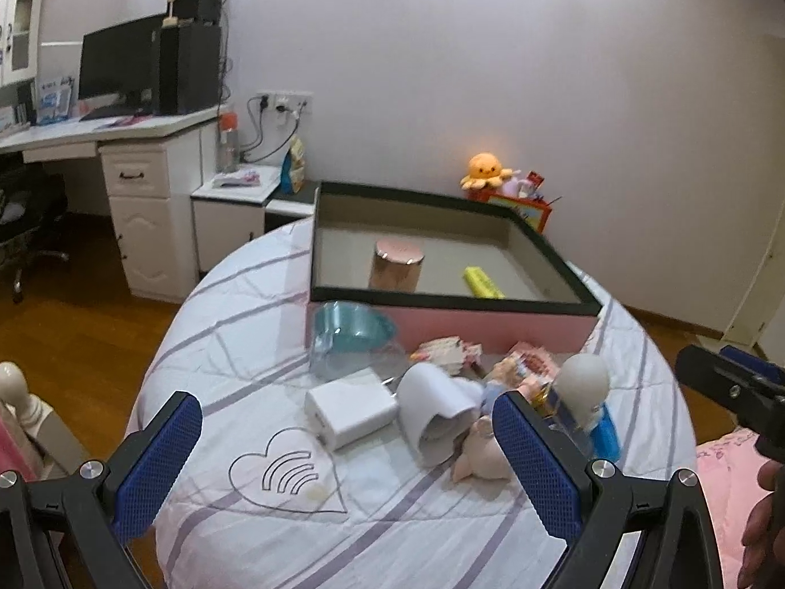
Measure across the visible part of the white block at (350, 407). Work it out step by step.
True size ≈ 4.1 cm
Edges: (336, 379), (365, 436)
Size in pixels = √((365 - 336)² + (436 - 379)²) = 64 px
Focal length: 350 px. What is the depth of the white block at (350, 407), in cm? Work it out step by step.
Distance from the camera = focal length × true size / size in pixels = 350 × 4.1 / 64 = 22.4 cm
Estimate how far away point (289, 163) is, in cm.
130.1
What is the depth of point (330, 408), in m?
0.208
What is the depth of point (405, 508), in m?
0.174
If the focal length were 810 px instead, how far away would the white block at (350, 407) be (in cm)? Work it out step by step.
Distance from the camera = focal length × true size / size in pixels = 810 × 4.1 / 64 = 51.9 cm
